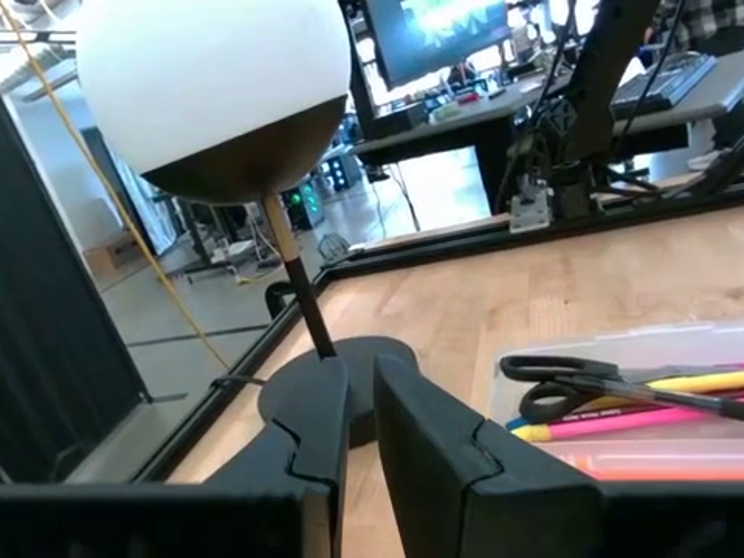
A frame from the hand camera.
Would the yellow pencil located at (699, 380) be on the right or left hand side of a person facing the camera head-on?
Left
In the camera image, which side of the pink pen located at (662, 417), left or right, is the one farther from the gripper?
Right
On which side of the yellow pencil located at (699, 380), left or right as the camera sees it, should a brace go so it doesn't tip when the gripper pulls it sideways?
Left
